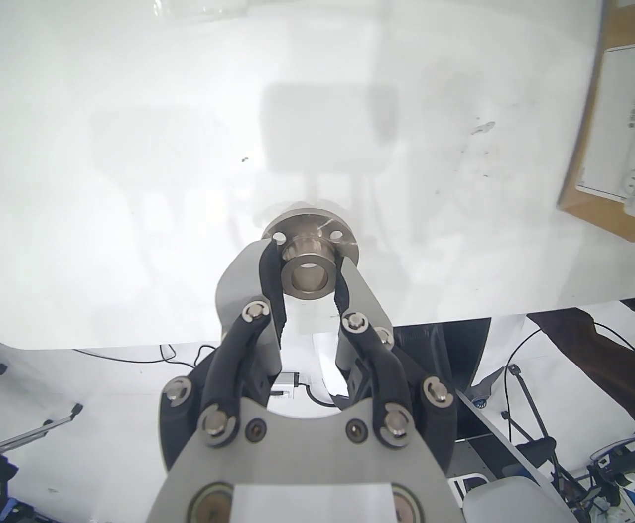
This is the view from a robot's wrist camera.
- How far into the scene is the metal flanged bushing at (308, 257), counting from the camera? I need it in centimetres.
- 11.9 centimeters
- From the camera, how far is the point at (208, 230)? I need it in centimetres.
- 15.1 centimeters
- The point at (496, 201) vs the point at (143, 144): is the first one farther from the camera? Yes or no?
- yes
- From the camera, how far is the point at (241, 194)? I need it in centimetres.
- 14.0 centimeters
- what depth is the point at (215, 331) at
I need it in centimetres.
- 19.8 centimeters
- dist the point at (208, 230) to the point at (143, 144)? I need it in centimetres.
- 5.7 centimeters
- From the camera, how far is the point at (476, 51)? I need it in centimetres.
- 10.6 centimeters
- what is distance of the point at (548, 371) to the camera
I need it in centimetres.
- 135.6 centimeters
